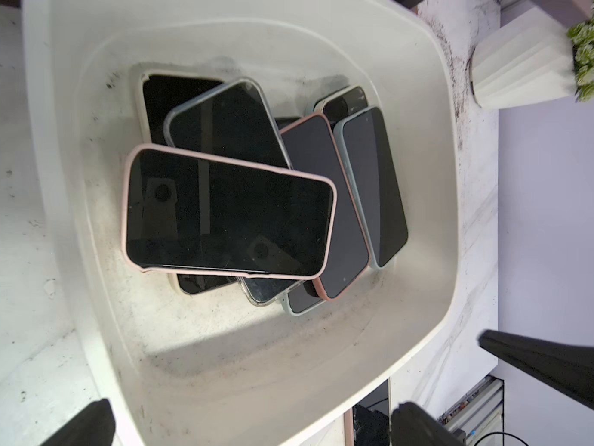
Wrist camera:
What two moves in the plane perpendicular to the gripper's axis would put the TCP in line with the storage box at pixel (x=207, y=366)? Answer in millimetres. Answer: left by 40, then down by 97
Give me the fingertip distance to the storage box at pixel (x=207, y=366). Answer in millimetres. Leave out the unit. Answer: 153
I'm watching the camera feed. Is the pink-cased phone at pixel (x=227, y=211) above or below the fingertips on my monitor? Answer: above
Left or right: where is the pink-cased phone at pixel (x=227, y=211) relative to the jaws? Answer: left
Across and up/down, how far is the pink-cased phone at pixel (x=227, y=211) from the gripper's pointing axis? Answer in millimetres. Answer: left by 21, then up by 20
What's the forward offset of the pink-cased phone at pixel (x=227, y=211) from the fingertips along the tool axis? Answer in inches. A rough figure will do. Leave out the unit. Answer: 5
